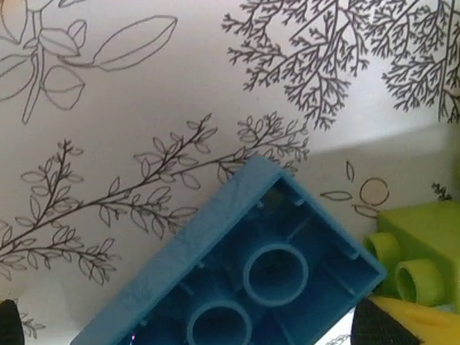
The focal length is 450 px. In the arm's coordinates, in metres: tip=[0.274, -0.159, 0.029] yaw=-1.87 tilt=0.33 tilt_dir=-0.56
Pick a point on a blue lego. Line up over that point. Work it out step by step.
Blue lego: at (261, 271)
Going straight down, the gripper lands at: (187, 320)
Gap right in the image ≈ 0.017 m
Gap up in the image ≈ 0.009 m
Image right, in the arm's axes = (cos(yaw), sin(yaw)) = (cos(-1.87), sin(-1.87)) = (-0.295, -0.956)
Image up, in the arm's axes = (-sin(yaw), cos(yaw)) = (0.956, -0.295)
Move = gap right × image right + gap up × image up = 0.017 × (-0.295, -0.956) + 0.009 × (0.956, -0.295) = (0.004, -0.019) m
New position = tip + move = (0.274, -0.159) + (0.004, -0.019) = (0.278, -0.178) m
Distance to move = √(0.004² + (-0.019)²) = 0.019 m
Lined up before the move (within 0.02 m)? 0.019 < 0.02, so yes
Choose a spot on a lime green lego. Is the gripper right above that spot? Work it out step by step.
Lime green lego: at (444, 253)
Going straight down, the gripper lands at: (187, 320)
Gap right in the image ≈ 0.051 m
Gap up in the image ≈ 0.016 m
Image right, in the arm's axes = (cos(yaw), sin(yaw)) = (cos(-1.87), sin(-1.87)) = (-0.295, -0.956)
Image up, in the arm's axes = (-sin(yaw), cos(yaw)) = (0.956, -0.295)
Move = gap right × image right + gap up × image up = 0.051 × (-0.295, -0.956) + 0.016 × (0.956, -0.295) = (0.000, -0.053) m
New position = tip + move = (0.274, -0.159) + (0.000, -0.053) = (0.274, -0.212) m
Distance to move = √(0.000² + (-0.053)²) = 0.053 m
Lined up (within 0.02 m)? 0.053 ≥ 0.02, so no
